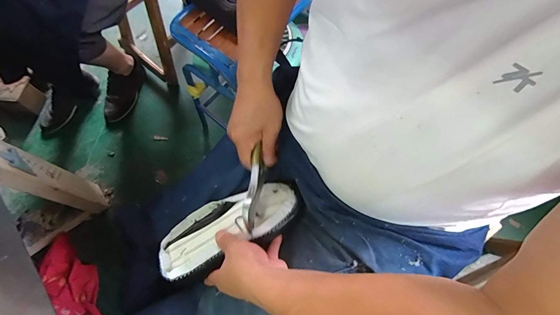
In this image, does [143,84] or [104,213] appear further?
[143,84]

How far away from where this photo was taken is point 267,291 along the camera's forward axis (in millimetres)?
310

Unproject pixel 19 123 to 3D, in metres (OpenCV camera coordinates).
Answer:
(-1.056, -0.137, 1.194)

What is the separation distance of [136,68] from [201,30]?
69.2 cm

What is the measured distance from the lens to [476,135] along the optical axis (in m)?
0.176

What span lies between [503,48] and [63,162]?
4.621ft

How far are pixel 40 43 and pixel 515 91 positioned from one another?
1.415 meters

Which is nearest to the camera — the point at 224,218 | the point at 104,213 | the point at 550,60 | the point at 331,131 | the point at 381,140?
the point at 550,60

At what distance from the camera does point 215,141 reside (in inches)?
43.90

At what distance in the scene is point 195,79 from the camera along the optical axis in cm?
88.6

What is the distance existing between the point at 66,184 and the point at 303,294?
33.13 inches

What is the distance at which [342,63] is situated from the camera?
280 mm

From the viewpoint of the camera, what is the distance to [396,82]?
0.731 feet

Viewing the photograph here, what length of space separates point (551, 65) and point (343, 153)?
0.184 meters

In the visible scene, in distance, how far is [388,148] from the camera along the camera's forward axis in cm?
24.6

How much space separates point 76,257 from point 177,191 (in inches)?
27.27

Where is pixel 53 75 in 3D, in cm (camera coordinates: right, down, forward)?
(-99.4, -35.7, 128.9)

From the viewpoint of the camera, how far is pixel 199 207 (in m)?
0.457

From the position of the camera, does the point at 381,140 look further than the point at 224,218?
No

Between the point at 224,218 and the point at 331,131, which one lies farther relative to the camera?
the point at 224,218

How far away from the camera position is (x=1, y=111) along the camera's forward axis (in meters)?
1.151

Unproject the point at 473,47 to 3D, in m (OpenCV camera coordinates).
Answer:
(0.109, -0.062, 0.166)

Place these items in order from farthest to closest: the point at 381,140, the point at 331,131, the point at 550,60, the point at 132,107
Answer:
the point at 132,107, the point at 331,131, the point at 381,140, the point at 550,60
